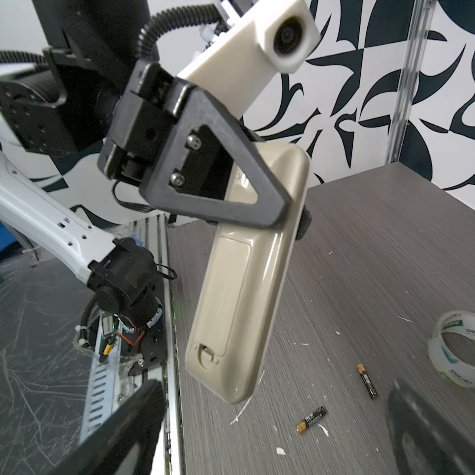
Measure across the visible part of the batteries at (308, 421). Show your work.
True size ≈ 4.6 cm
Edges: (297, 431), (325, 408)
Size in the image = √((325 - 297)² + (431 - 408)²) = 36 px
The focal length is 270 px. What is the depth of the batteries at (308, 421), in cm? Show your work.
Depth = focal length · true size / size in the image = 270 · 4.6 / 36 = 34.5 cm
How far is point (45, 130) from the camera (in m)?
0.207
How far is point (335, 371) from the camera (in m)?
0.398
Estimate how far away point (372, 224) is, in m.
0.631
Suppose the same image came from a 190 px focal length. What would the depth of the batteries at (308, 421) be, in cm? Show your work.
Depth = focal length · true size / size in the image = 190 · 4.6 / 36 = 24.3 cm
